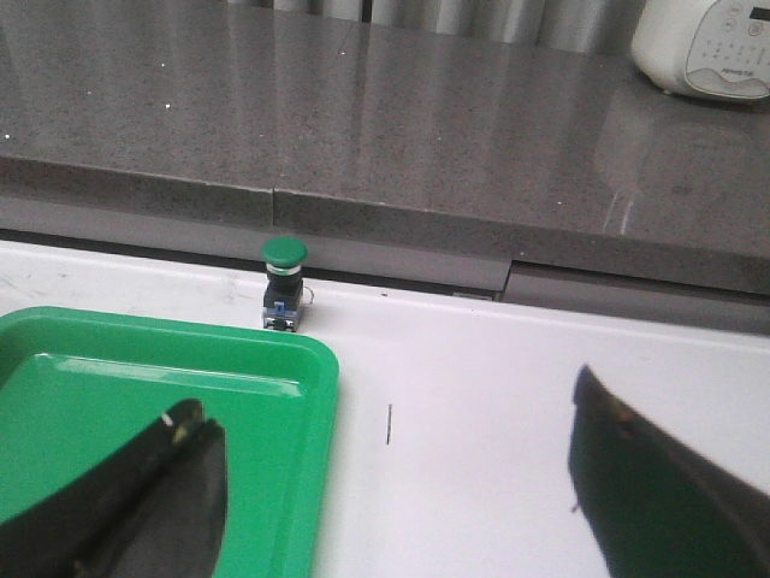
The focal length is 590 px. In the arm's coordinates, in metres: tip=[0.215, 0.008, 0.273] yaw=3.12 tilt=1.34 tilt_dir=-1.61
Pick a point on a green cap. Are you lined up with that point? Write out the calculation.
Green cap: pixel (282, 252)
Where the gripper would land if it went straight down: below the image
Gap right in the image ≈ -0.073 m
Gap up in the image ≈ 0.331 m
Image right, in the arm's axes = (cos(yaw), sin(yaw)) = (cos(3.12), sin(3.12)) = (-1.000, 0.022)
Image up, in the arm's axes = (-sin(yaw), cos(yaw)) = (-0.022, -1.000)
Move = gap right · image right + gap up · image up = -0.073 · (-1.000, 0.022) + 0.331 · (-0.022, -1.000) = (0.066, -0.333) m
Goal = tip + move = (0.215, 0.008) + (0.066, -0.333) = (0.281, -0.325) m
Length of the move = √(0.066² + (-0.333)²) = 0.339 m
Lined up (within 0.02 m)? 0.339 ≥ 0.02, so no
